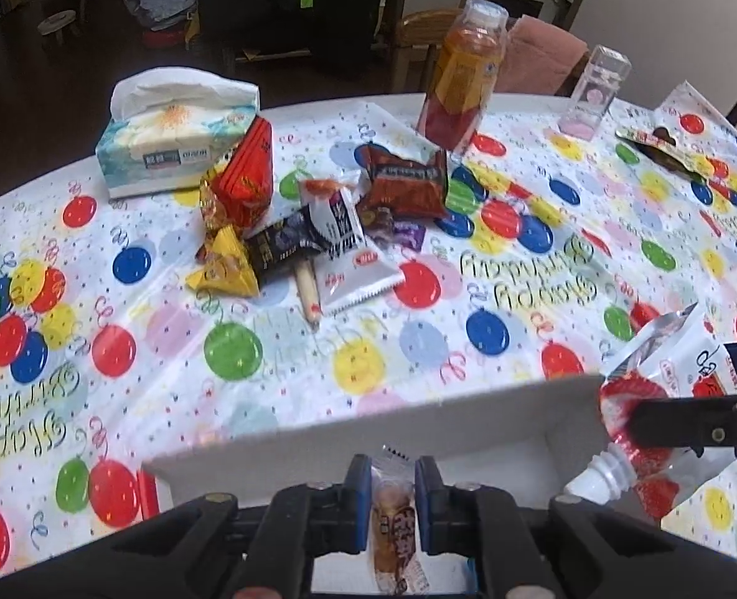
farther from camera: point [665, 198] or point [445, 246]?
point [665, 198]
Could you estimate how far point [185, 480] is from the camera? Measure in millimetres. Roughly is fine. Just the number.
225
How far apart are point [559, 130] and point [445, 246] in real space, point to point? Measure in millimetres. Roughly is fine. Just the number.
328
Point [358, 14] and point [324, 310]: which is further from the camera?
point [358, 14]
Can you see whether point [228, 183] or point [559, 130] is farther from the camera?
point [559, 130]
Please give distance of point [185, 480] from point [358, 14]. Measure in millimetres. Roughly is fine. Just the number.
1866
